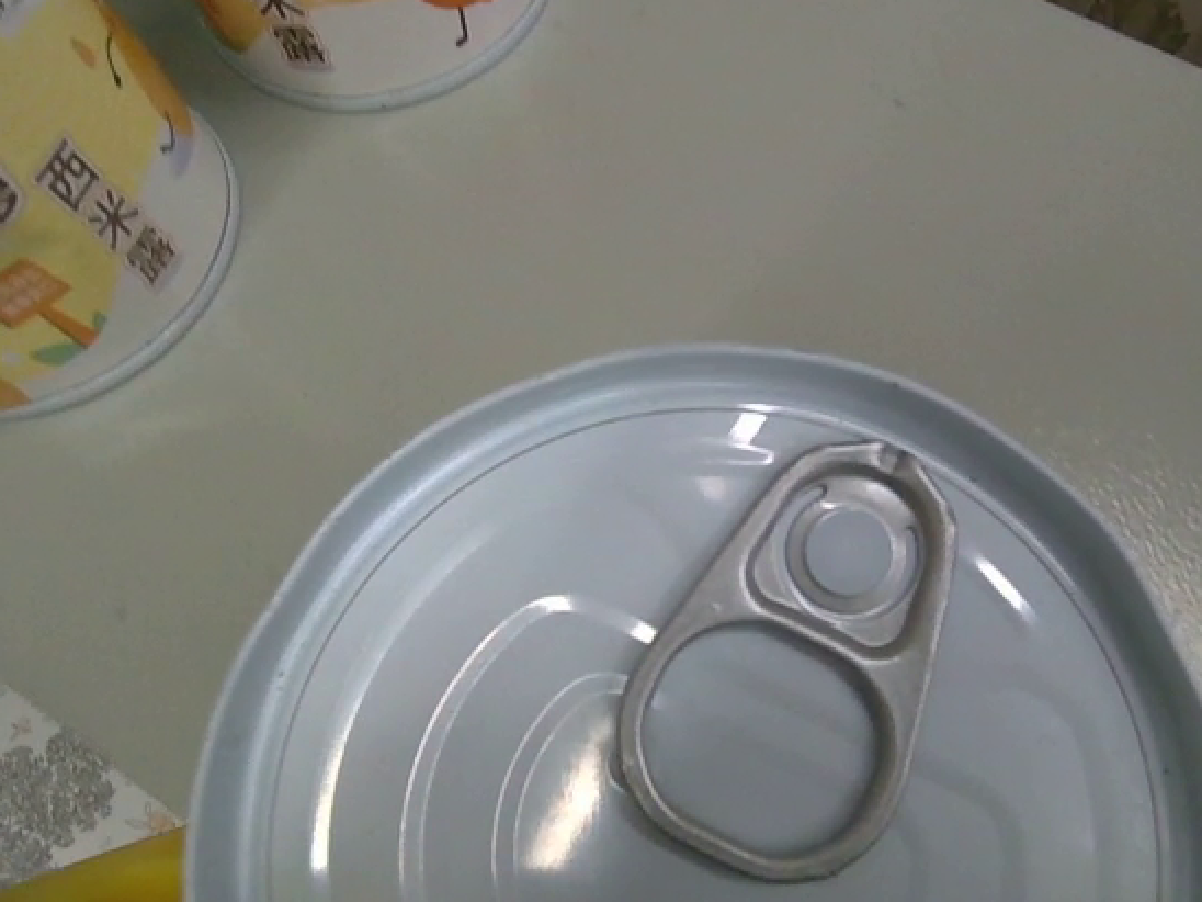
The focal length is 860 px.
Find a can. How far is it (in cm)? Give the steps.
Location: (341, 42)
Opposite edges: (218, 42), (516, 42)
Apparent span = 516 - 218 = 298 px
Actual span ~ 5.5 cm
Distance = focal length * actual span / apparent span = 860 * 5.5 / 298 = 15.9 cm
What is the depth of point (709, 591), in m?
0.073
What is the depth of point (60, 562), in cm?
13.8
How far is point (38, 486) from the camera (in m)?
0.142
